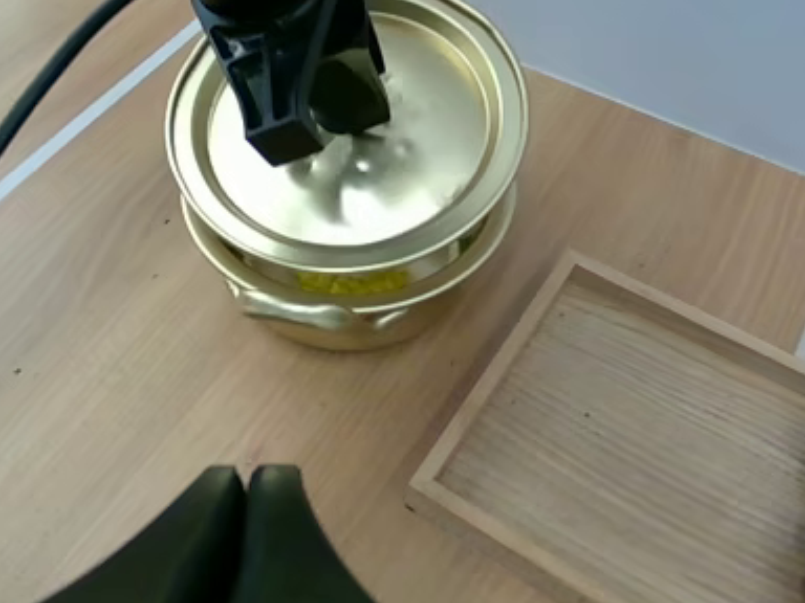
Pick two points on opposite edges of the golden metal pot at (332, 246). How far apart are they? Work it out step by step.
Real span ≈ 16.7 cm
Edges: (193, 231), (526, 103)
Apparent span = √((526 - 193)² + (231 - 103)²) = 357 px
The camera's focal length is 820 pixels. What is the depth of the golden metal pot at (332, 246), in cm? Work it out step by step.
Depth = focal length · real span / apparent span = 820 · 16.7 / 357 = 38.4 cm
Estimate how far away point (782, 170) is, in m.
0.488
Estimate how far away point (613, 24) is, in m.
0.489
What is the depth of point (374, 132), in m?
0.379
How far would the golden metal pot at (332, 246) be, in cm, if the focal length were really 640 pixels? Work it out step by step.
Depth = focal length · real span / apparent span = 640 · 16.7 / 357 = 29.9 cm
